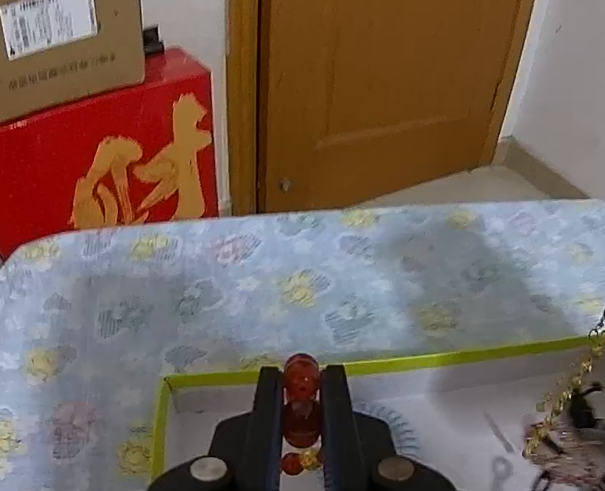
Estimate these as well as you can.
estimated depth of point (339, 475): 3.1 inches.
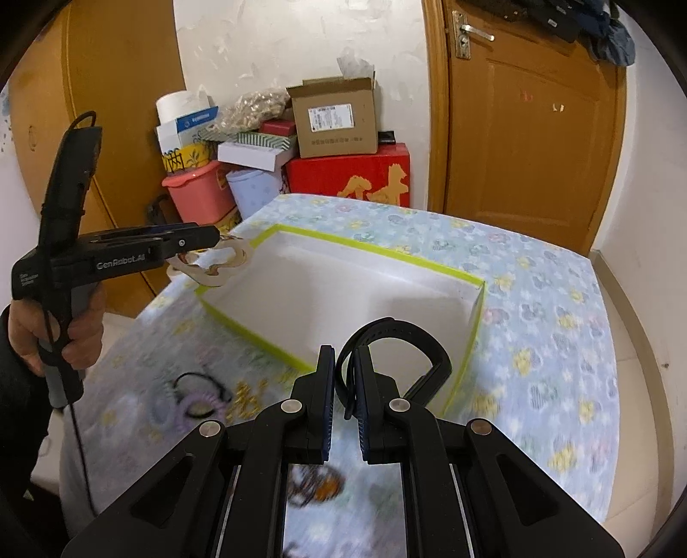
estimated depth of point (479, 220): 37.4 inches.
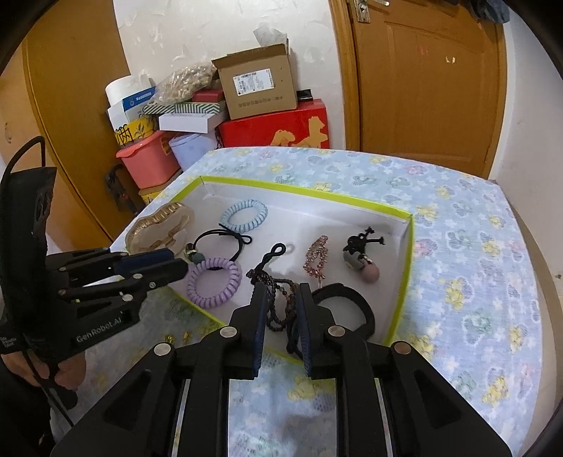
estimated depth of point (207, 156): 16.8 inches.
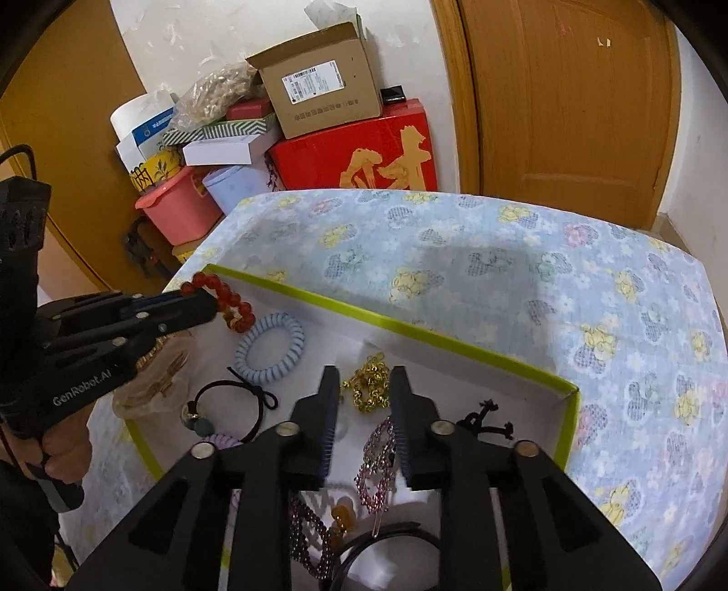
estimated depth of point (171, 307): 5.1 inches.
